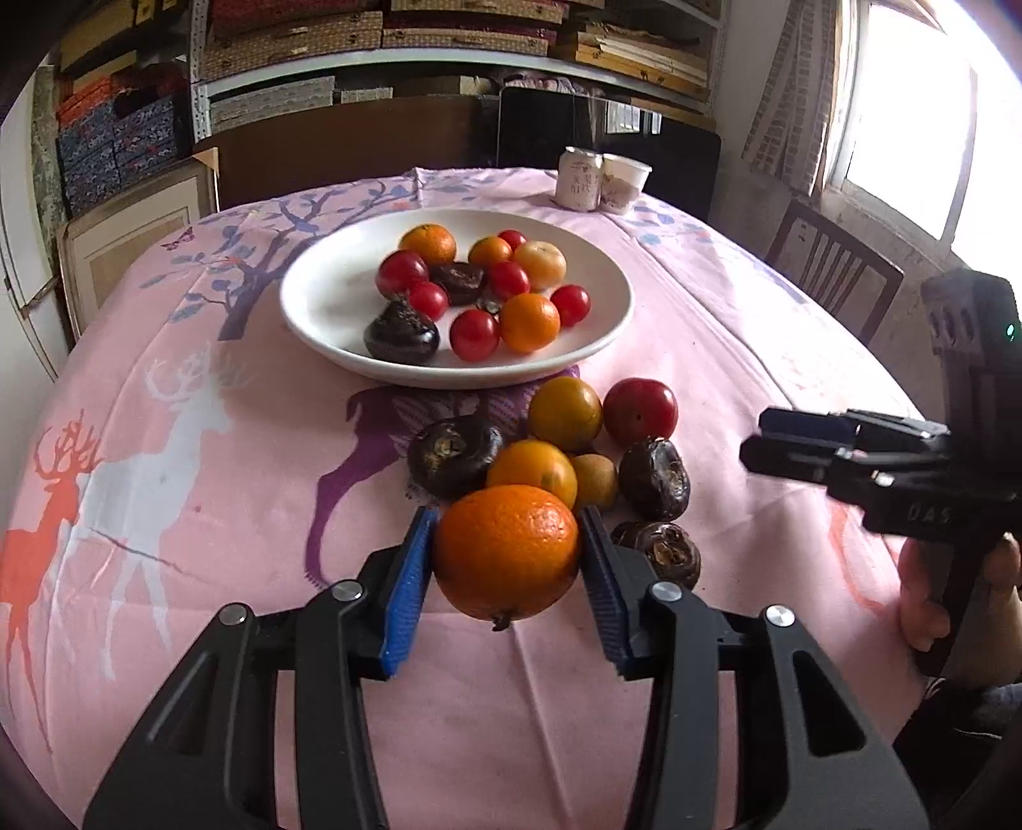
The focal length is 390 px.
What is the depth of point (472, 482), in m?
0.17
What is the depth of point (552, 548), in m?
0.10
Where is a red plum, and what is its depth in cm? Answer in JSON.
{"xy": [639, 410], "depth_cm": 18.6}
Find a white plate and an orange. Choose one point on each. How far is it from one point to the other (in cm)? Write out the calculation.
White plate: at (332, 301), depth ≈ 26.5 cm
Orange: at (505, 551), depth ≈ 9.5 cm
Difference in the image plane ≈ 17.8 cm
Depth difference = 26.5 - 9.5 = 17.0 cm
Distance = √(difference in the image plane² + depth difference²) = √(17.8² + 17.0²) = 24.6 cm
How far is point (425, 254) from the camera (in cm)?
27.4
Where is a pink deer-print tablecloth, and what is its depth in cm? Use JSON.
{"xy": [192, 447], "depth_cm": 17.3}
